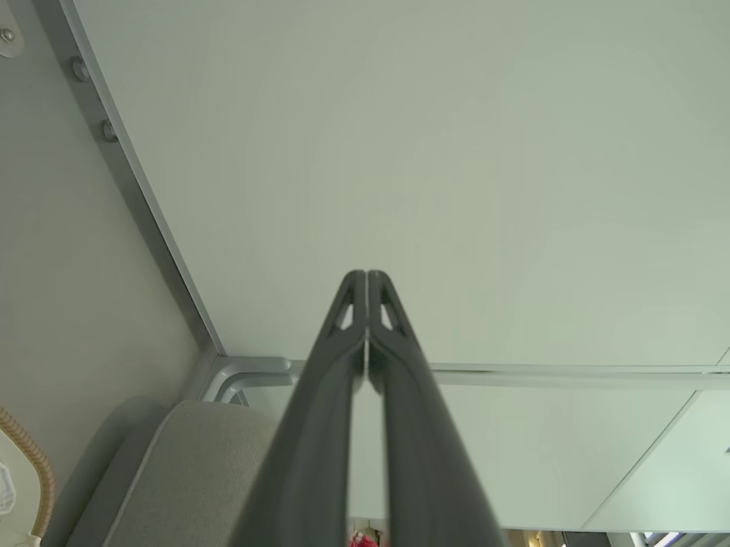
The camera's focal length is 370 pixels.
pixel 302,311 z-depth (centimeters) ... 77.2
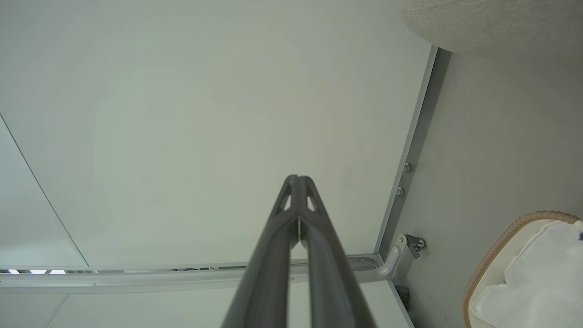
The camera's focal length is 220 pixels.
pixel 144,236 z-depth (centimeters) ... 77.3
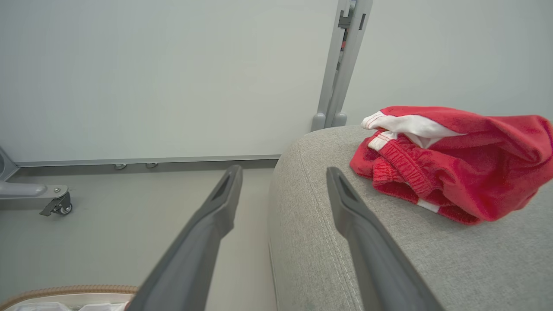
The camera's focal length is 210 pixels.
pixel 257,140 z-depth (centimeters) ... 67.8
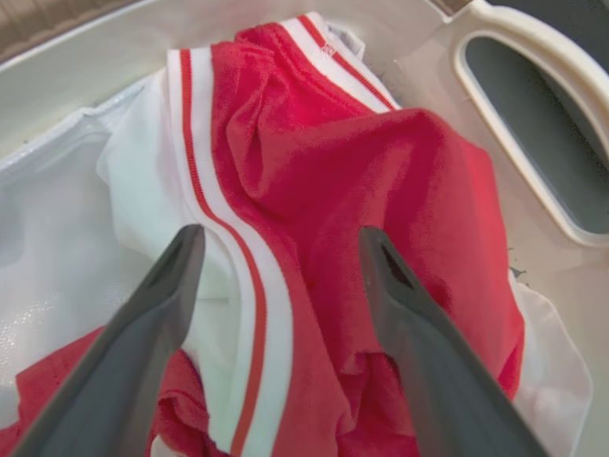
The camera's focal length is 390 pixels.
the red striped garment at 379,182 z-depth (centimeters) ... 12.7
